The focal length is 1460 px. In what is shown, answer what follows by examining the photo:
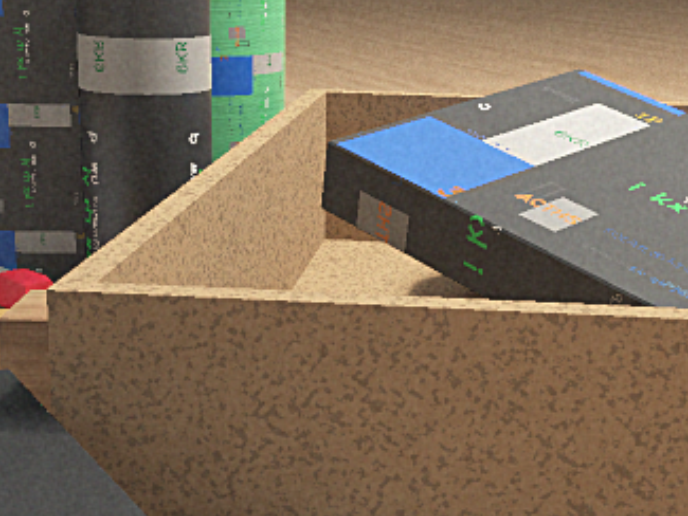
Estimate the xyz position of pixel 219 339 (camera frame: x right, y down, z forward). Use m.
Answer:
(-0.028, 0.018, 0.327)

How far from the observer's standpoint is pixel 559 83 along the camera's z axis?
560 millimetres

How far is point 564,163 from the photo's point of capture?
1.613 ft

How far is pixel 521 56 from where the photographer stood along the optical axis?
1.747 meters

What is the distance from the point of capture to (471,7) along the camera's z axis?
2665mm

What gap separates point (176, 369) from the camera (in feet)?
1.082

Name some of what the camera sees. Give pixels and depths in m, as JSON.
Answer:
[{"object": "plug", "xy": [13, 284], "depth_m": 0.588}]

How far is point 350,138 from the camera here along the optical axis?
0.492m

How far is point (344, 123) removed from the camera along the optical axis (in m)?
0.709

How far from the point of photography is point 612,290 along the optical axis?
0.417m
